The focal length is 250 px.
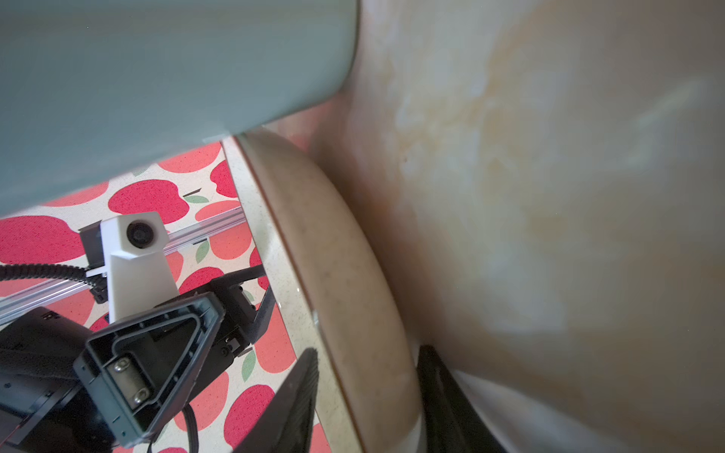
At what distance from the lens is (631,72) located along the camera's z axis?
0.093 feet

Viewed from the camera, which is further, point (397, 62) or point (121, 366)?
point (121, 366)

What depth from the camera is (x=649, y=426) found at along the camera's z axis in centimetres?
4.1

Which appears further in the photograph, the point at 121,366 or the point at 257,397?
the point at 257,397

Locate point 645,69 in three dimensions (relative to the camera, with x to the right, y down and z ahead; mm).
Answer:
(31, -15, 28)

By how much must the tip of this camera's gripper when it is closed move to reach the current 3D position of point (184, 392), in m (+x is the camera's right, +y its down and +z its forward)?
(-0.108, 0.049, 0.058)

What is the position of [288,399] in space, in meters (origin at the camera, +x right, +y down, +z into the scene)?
(-0.021, 0.046, 0.067)

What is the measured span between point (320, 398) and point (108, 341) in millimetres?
131

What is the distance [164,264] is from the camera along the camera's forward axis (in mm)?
215

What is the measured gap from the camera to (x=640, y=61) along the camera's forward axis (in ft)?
0.091

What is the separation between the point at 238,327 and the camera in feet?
0.743

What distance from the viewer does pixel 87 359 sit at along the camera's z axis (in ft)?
0.501

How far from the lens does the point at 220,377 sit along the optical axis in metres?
0.657

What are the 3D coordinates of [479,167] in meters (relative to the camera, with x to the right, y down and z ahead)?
(0.022, -0.009, 0.049)

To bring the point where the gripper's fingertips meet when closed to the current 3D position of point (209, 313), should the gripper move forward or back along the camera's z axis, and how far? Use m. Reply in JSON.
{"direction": "forward", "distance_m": 0.053}

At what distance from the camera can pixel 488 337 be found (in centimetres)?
6.5

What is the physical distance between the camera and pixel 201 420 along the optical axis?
0.614 meters

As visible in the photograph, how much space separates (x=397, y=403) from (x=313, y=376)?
0.106 feet

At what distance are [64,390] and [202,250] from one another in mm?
653

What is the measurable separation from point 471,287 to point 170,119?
2.93 inches

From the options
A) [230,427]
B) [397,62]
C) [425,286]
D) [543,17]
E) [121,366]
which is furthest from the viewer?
[230,427]

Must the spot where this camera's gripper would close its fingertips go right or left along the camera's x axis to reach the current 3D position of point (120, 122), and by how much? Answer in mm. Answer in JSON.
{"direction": "left", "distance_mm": 41}

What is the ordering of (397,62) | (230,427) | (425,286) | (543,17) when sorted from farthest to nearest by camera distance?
(230,427) → (425,286) → (397,62) → (543,17)

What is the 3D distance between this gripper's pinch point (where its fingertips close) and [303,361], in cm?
2.4

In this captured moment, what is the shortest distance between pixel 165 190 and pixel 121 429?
58.6cm

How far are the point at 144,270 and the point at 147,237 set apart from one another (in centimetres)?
2.5

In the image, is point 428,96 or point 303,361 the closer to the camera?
point 428,96
